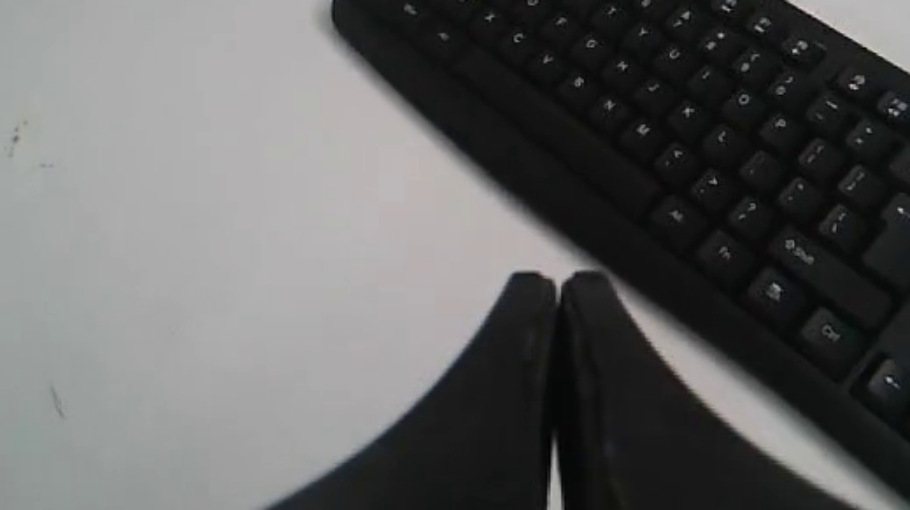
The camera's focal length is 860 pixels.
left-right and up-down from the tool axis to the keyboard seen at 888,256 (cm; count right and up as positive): (13.1, -8.5)
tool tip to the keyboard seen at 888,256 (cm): 24.8
